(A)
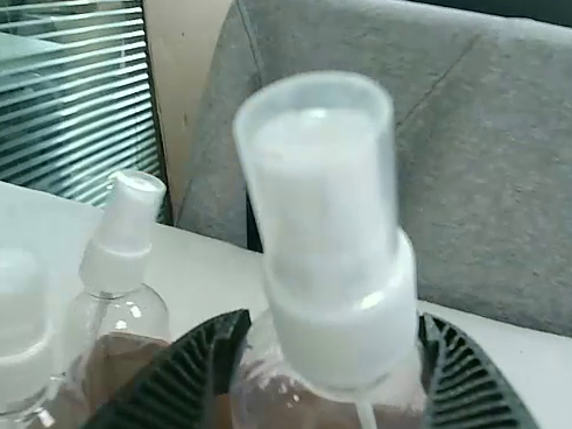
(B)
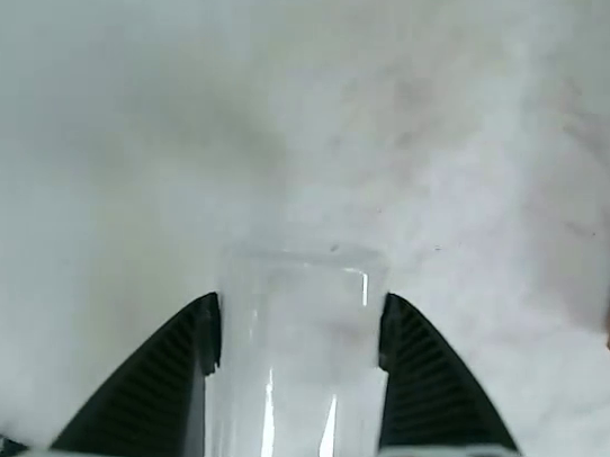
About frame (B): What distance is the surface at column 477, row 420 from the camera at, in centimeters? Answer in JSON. {"estimate_cm": 8.9}
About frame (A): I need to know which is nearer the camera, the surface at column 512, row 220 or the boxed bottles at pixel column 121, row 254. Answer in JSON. {"estimate": "boxed bottles at pixel column 121, row 254"}
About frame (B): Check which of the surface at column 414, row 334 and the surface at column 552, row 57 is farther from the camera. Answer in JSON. {"estimate": "surface at column 552, row 57"}
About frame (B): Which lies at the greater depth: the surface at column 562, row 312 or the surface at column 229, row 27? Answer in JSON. {"estimate": "surface at column 562, row 312"}
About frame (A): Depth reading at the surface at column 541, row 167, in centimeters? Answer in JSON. {"estimate_cm": 34.6}
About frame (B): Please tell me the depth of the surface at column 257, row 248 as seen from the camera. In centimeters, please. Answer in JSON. {"estimate_cm": 16.9}
